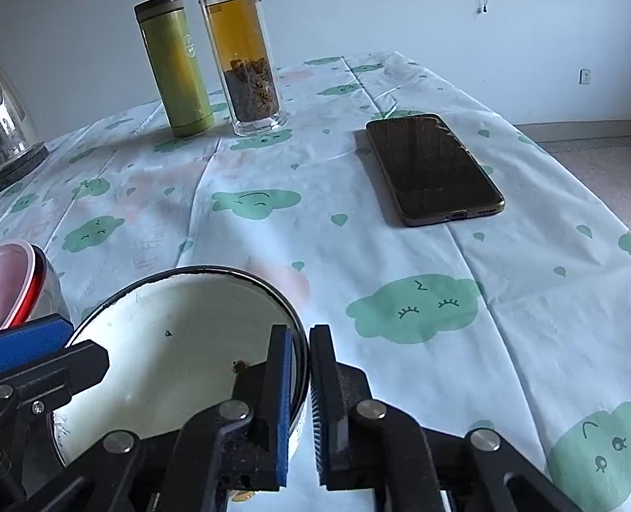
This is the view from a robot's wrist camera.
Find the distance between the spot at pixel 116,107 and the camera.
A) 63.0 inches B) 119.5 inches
A)
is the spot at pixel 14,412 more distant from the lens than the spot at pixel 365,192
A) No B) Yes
A)
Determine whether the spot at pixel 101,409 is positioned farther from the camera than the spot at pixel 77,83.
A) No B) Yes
A)
